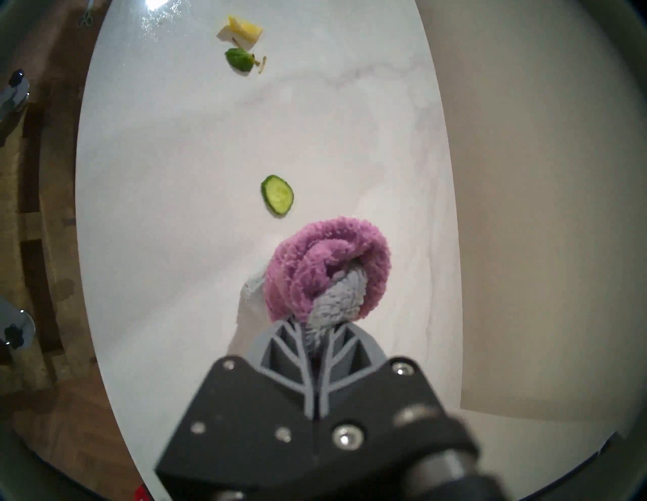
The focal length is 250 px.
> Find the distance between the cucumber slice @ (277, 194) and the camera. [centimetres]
I'd say 19.1 cm.
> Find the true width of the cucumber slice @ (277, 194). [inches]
Just about 1.2 in.
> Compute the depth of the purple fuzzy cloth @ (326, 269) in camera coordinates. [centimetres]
Somewhere near 10.2 cm.
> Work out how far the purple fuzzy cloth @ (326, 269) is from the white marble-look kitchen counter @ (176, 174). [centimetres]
Just about 10.5 cm.
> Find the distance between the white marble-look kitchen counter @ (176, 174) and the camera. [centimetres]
Roughly 13.5 cm.
